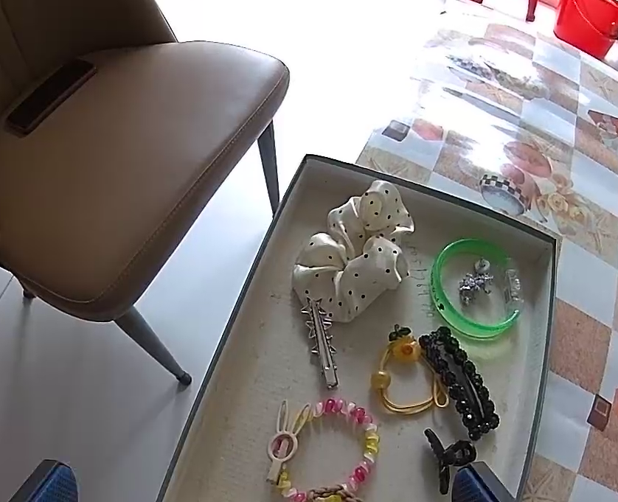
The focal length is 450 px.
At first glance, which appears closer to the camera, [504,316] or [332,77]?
[504,316]

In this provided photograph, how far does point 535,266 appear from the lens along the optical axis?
1.132 ft

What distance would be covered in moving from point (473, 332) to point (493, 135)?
224mm

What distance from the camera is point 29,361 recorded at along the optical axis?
0.869 meters

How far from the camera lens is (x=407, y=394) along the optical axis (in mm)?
292

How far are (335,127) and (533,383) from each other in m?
1.046

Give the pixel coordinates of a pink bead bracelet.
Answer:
(330, 447)

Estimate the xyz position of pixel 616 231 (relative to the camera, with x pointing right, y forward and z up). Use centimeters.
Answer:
(30.7, 38.0, 3.4)

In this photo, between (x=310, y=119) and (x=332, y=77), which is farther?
(x=332, y=77)

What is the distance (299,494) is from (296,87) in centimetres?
123.8

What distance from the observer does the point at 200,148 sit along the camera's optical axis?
22.65 inches

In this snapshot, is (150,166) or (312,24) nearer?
(150,166)

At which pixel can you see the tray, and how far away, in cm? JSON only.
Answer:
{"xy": [247, 371], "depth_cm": 29.8}

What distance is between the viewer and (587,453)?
27.7 centimetres

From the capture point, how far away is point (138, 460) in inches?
30.98

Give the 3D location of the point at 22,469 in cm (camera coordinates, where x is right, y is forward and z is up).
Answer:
(-61.4, 74.9, -44.7)

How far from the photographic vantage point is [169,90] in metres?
0.632

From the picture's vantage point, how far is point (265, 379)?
296 millimetres

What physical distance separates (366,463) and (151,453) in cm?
69.2
